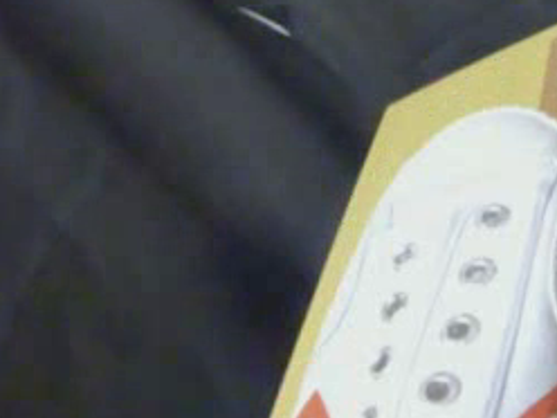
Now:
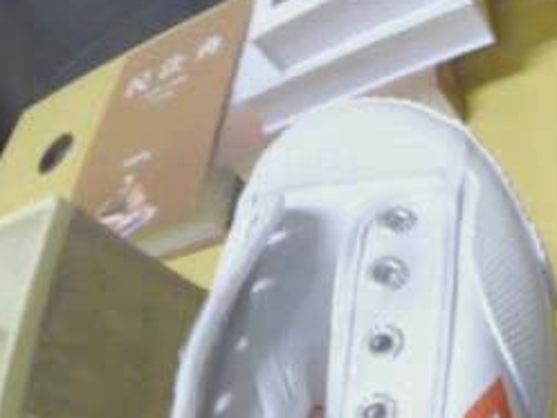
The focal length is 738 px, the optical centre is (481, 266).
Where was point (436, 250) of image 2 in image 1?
moved
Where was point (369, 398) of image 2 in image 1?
moved
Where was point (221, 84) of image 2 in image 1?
out of view
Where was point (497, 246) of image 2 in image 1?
moved
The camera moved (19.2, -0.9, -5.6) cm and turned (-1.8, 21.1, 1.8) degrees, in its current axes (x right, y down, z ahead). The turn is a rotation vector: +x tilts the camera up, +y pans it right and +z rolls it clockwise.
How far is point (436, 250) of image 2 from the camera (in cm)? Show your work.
Same point in image 1: it moved, so can't triangulate
Depth ≈ 15.9 cm
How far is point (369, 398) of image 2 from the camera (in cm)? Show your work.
Same point in image 1: it moved, so can't triangulate
Depth ≈ 14.8 cm
